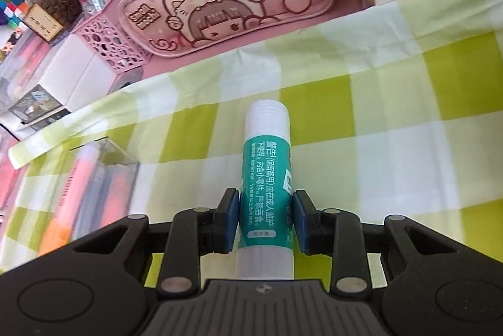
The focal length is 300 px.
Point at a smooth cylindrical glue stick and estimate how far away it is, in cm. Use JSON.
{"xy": [264, 254], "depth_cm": 11.3}
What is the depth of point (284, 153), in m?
0.144
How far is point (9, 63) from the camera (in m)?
0.293
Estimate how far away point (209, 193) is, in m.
0.205
